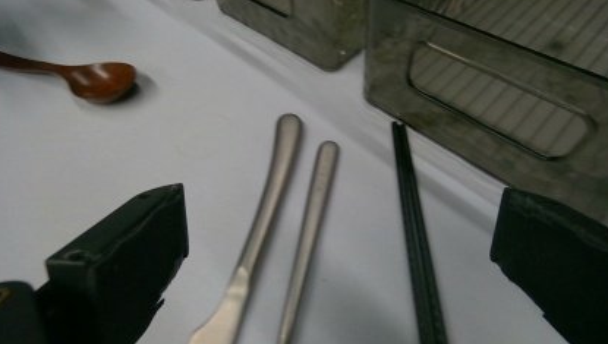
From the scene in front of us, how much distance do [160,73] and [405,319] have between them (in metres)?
0.249

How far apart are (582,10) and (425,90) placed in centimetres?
18.3

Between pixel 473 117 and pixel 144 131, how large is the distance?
0.211 metres

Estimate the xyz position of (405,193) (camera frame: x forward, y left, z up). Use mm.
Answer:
(175, -56, -12)

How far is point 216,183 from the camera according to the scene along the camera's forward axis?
0.195 metres

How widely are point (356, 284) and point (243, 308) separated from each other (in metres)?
0.055

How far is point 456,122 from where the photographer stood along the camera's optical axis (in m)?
0.169

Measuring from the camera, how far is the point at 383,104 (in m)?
0.205

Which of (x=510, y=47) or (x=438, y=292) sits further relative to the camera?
(x=438, y=292)

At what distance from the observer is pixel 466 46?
13.6cm

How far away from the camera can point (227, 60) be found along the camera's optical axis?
0.259 m

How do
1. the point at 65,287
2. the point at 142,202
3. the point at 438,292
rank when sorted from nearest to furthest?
the point at 65,287 → the point at 142,202 → the point at 438,292

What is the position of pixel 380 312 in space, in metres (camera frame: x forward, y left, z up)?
(0.145, -0.035, -0.064)

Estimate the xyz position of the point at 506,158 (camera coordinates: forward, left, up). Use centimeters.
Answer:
(16.1, -10.3, 0.7)

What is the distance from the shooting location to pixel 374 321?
0.144m

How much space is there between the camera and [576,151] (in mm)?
132

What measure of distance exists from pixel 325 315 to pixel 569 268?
0.341ft

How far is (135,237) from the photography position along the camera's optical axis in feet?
0.210

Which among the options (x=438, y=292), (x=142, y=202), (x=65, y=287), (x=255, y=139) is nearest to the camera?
(x=65, y=287)

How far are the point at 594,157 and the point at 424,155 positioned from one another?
77 mm

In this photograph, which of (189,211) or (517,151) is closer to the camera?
(517,151)

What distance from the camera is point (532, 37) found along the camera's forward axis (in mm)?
234

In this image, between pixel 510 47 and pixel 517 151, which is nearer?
pixel 510 47
